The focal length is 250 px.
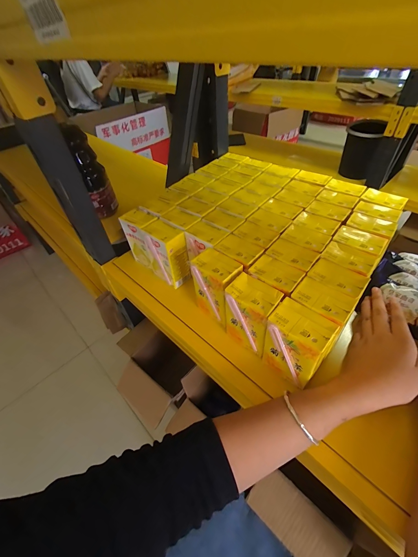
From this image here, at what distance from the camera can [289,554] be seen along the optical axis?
0.387 meters

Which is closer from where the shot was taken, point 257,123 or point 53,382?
point 53,382

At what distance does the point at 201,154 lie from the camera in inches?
25.21

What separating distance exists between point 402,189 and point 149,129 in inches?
69.14

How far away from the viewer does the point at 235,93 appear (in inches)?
56.78

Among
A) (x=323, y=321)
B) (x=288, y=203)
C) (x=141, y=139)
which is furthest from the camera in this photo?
(x=141, y=139)

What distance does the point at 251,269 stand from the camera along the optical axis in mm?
333

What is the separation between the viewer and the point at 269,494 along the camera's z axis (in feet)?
1.362

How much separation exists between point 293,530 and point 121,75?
266.9cm

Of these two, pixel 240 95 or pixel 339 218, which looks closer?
pixel 339 218

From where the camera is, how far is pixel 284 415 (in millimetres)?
254

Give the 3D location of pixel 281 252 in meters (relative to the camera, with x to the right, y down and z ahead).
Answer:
(0.103, -0.037, 0.349)

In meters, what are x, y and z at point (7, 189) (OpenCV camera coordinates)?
(-1.131, -0.500, 1.385)

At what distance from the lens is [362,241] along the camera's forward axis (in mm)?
349

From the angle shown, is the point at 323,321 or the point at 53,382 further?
the point at 53,382

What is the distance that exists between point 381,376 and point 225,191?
383 millimetres

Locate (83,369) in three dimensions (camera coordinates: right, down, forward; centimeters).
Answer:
(-59.4, 42.8, 116.6)

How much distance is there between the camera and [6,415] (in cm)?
100.8

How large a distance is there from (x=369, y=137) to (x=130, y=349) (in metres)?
1.431

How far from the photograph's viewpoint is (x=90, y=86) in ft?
6.119

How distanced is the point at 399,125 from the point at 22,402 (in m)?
2.010

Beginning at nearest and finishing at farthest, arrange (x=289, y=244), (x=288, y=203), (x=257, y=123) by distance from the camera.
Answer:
(x=289, y=244) → (x=288, y=203) → (x=257, y=123)

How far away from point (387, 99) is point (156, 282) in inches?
50.16
